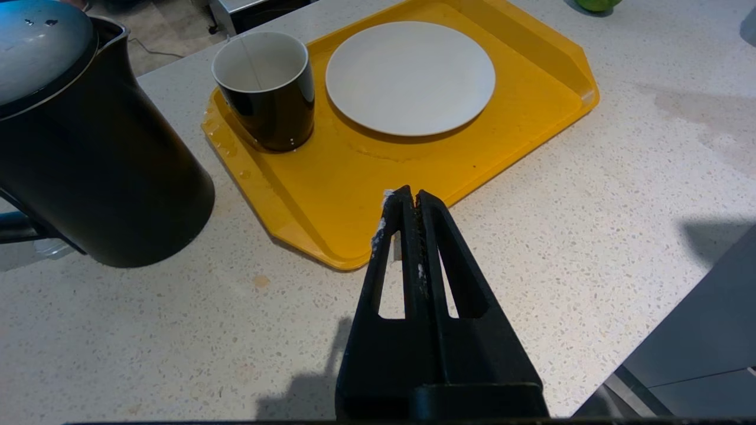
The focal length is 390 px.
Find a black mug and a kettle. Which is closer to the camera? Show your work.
Black mug: at (261, 62), depth ≈ 40.0 cm
Kettle: at (106, 183), depth ≈ 28.3 cm
Comparison: 28.3 < 40.0
Answer: kettle
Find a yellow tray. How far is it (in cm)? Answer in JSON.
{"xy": [313, 188], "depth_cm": 40.1}
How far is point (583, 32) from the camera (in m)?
0.537
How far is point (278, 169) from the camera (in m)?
0.413
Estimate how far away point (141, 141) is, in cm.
28.6
